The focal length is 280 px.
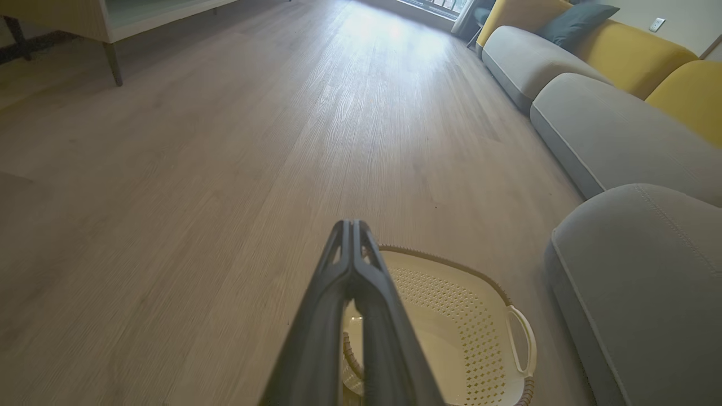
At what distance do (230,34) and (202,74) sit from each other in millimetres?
504

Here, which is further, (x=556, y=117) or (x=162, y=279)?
(x=556, y=117)

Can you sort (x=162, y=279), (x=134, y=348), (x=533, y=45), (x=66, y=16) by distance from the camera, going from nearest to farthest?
1. (x=134, y=348)
2. (x=162, y=279)
3. (x=66, y=16)
4. (x=533, y=45)

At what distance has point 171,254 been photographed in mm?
538

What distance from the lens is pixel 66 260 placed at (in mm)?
478

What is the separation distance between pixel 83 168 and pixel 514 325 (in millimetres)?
962

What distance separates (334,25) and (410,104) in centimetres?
111.8

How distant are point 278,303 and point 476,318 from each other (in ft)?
1.246

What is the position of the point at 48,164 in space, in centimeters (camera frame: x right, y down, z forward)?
(-72.1, -7.0, 60.6)

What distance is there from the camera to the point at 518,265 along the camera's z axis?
2.505ft

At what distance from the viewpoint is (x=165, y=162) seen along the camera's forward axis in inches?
27.57

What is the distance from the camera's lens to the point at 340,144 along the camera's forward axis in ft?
3.146

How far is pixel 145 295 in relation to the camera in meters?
0.475

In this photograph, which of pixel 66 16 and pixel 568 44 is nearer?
pixel 66 16

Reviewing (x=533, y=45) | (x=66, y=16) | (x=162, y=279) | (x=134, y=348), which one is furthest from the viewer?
(x=533, y=45)

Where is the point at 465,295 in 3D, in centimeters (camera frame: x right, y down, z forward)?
(20.7, 19.7, 53.0)

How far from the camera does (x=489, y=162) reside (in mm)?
1148

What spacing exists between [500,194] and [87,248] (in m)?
1.142

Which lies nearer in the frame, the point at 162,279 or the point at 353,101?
the point at 162,279

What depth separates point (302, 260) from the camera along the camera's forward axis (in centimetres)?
60.4

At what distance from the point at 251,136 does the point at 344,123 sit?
0.359 meters

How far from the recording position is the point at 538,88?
1577 mm

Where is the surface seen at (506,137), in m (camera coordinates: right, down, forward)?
(0.746, -0.285, 1.375)
